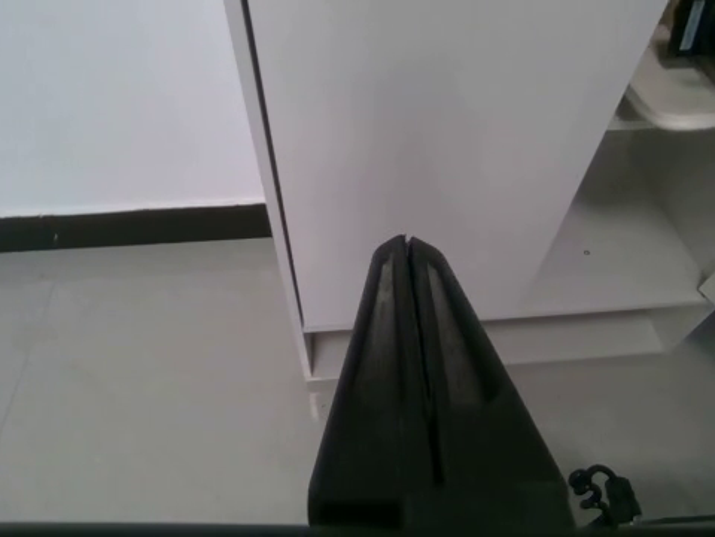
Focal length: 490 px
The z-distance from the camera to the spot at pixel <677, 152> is 19.4 in.
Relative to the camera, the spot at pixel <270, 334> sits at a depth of 22.4 in.
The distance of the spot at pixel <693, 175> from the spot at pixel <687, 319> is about 5.9 in.
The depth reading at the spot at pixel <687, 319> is 19.8 in.
